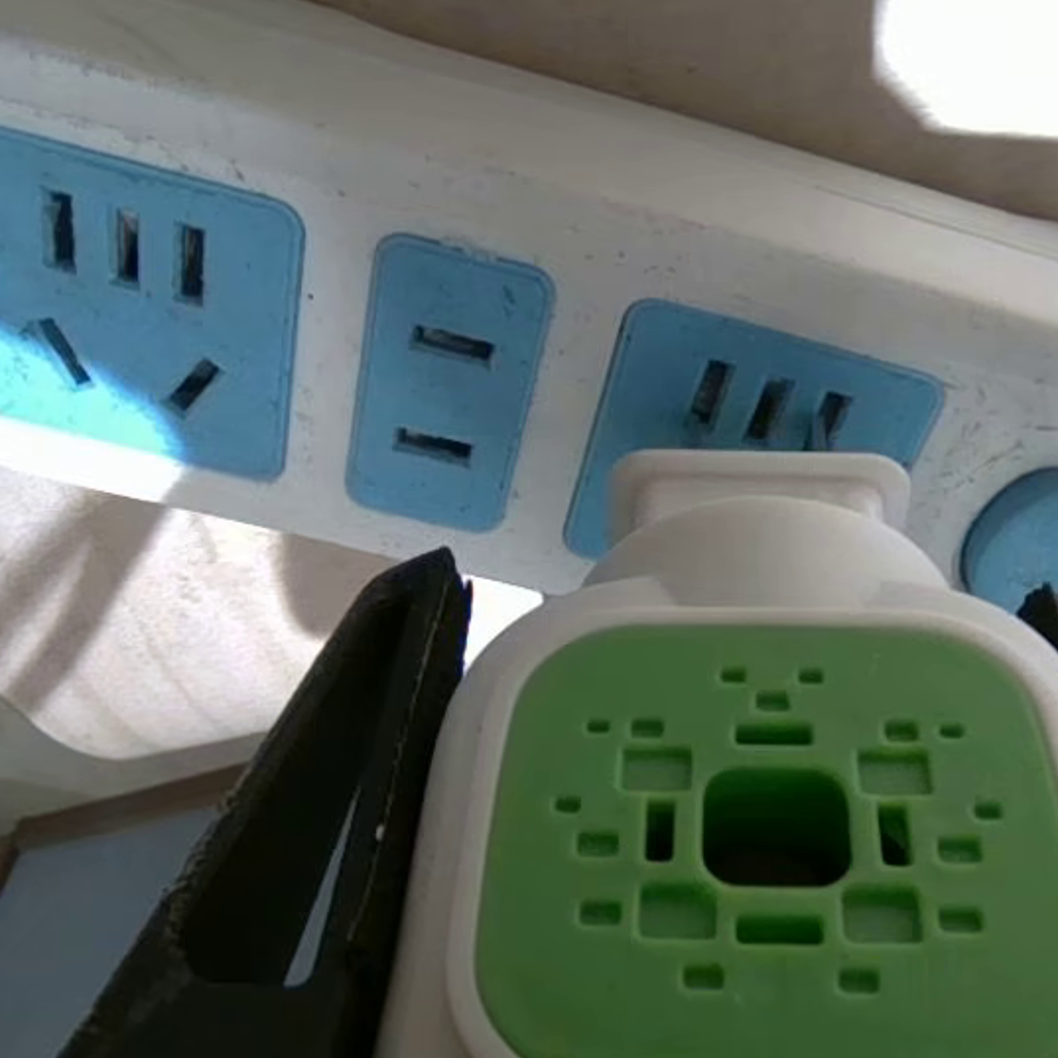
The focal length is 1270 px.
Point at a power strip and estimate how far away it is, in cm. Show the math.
Location: (300, 278)
Opposite edges: (505, 580), (638, 106)
Size in the image = √((638 − 505)² + (580 − 106)²) = 492 px
True size ≈ 6.0 cm
Depth = focal length × true size / size in the image = 1270 × 6.0 / 492 = 15.5 cm
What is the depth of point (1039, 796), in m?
0.082
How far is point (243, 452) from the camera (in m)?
0.160
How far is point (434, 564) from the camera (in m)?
0.121
